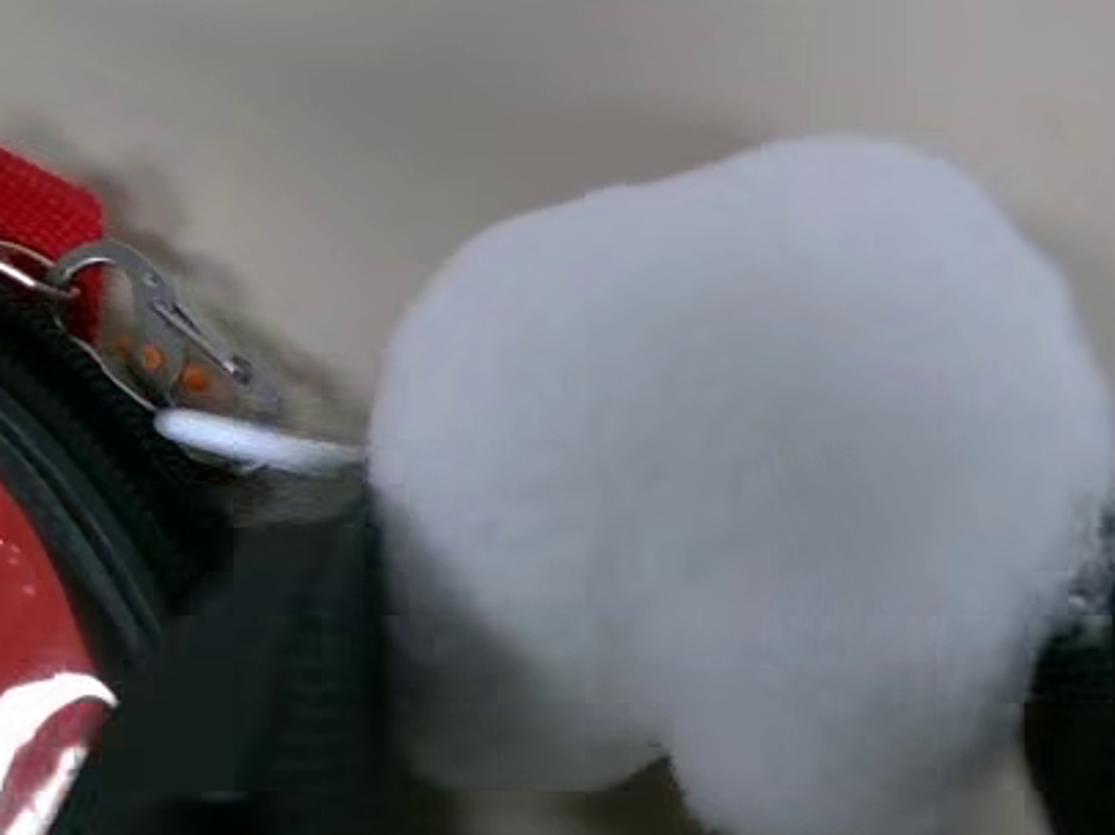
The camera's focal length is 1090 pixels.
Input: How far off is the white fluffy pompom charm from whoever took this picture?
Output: about 7.6 cm
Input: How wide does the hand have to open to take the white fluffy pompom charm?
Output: about 5.5 cm
